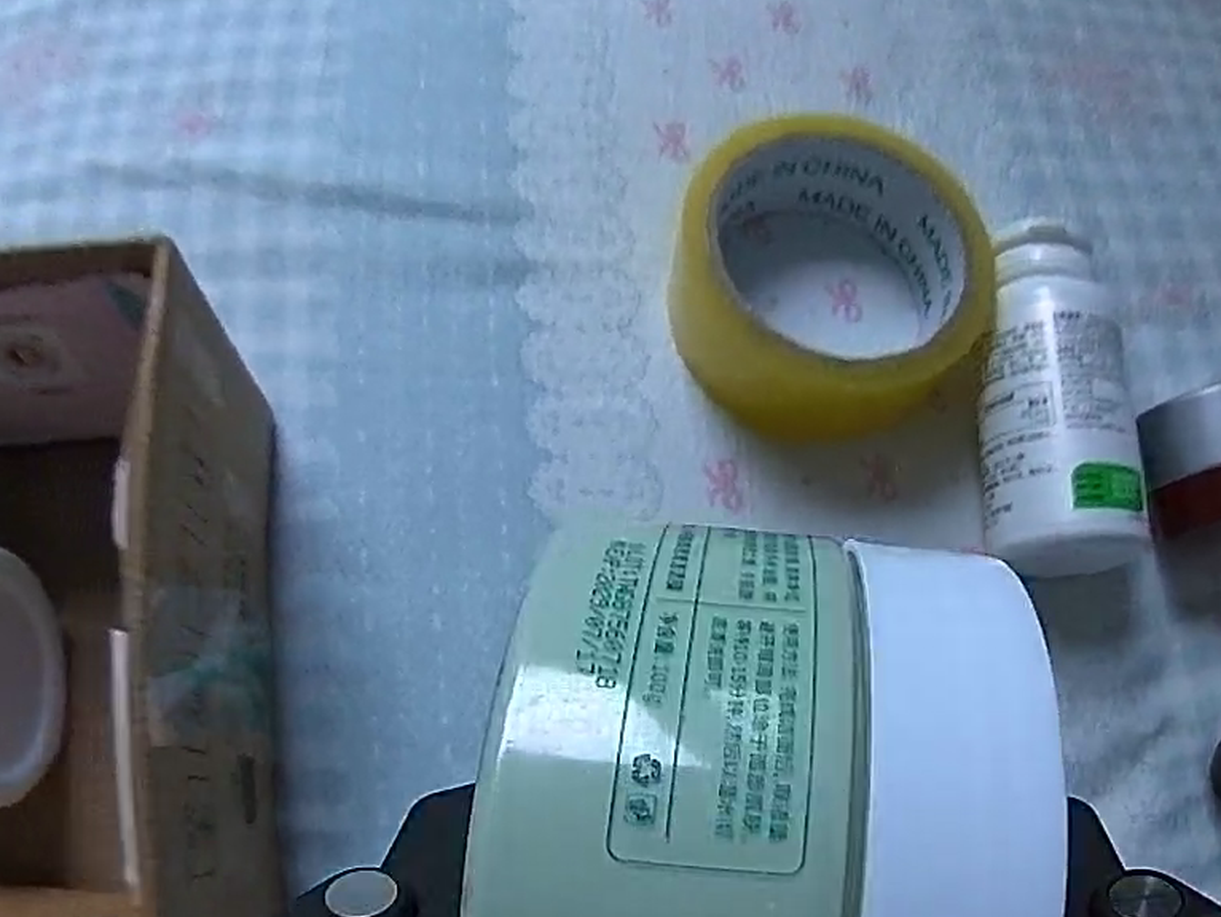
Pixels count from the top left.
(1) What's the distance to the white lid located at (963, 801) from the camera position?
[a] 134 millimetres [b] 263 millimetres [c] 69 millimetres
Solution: [c]
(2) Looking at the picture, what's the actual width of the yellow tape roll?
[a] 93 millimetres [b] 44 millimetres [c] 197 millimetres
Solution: [a]
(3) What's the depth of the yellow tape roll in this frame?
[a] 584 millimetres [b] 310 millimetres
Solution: [b]
